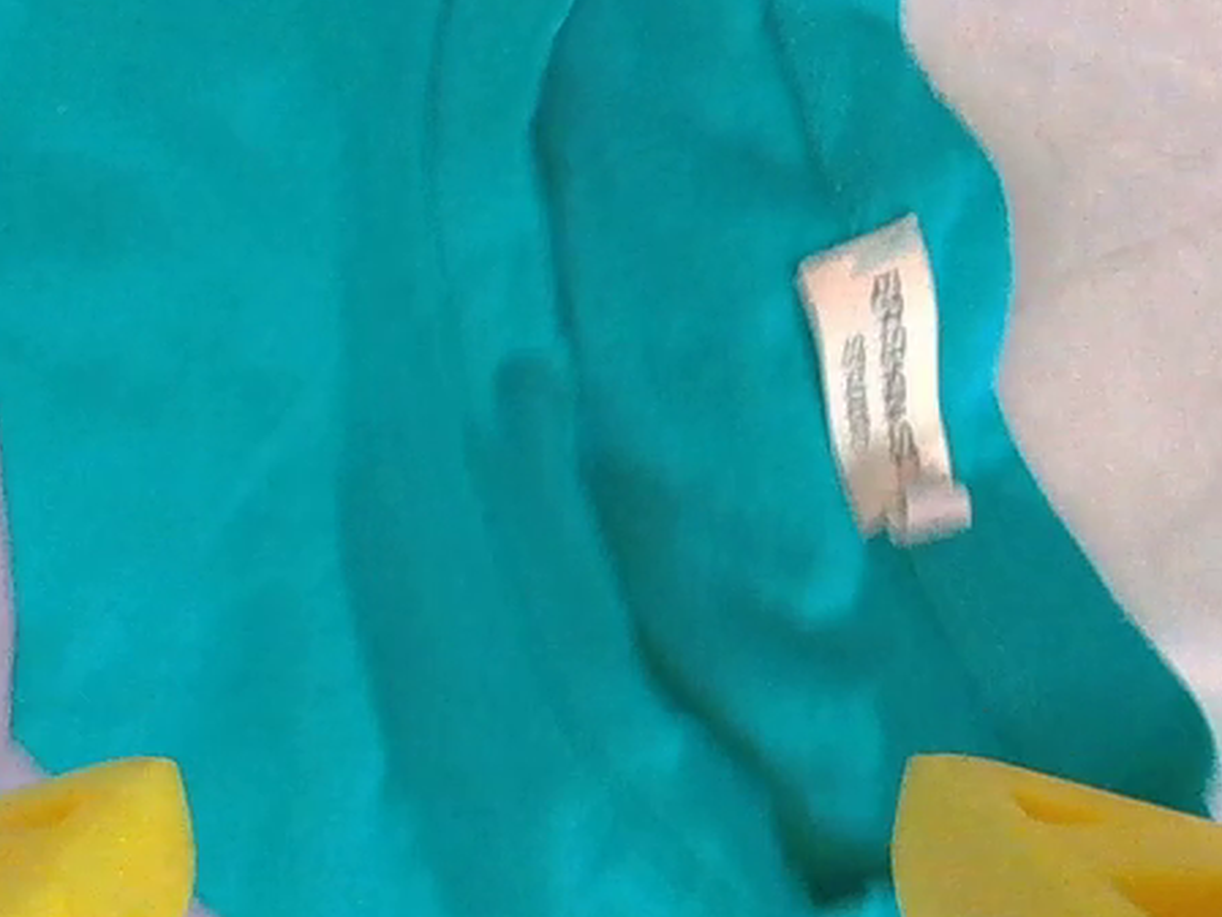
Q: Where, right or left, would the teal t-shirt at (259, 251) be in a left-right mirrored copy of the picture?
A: right
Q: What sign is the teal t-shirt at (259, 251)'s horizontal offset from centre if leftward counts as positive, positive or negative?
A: positive
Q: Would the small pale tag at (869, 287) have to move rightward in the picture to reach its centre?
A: no
